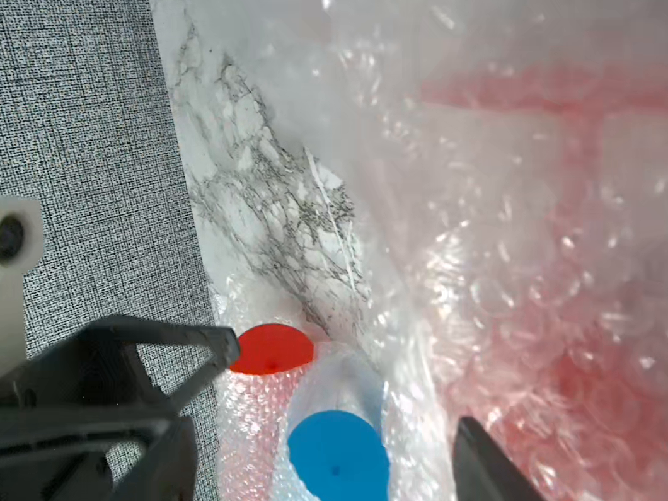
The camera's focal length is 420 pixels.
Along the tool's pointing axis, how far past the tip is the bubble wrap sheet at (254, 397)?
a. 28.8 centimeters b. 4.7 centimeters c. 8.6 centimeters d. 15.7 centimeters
d.
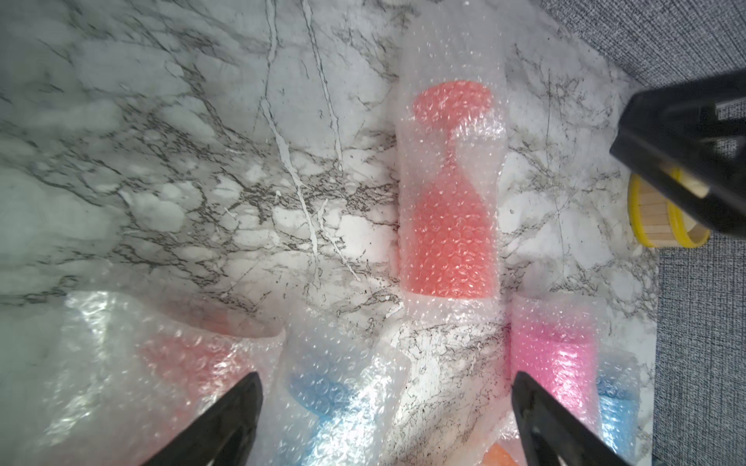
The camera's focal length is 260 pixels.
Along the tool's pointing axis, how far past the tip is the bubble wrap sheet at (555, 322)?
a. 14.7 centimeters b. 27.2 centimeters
a.
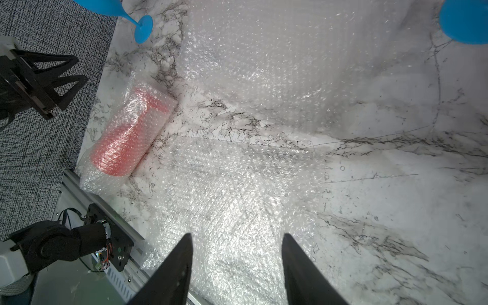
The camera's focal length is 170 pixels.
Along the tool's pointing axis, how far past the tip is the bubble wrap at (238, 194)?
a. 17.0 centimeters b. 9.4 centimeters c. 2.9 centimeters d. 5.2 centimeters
a.
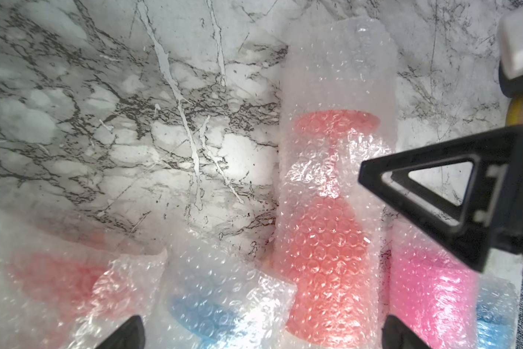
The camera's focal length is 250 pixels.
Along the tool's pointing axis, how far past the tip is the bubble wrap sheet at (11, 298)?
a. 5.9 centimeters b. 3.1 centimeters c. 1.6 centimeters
c.
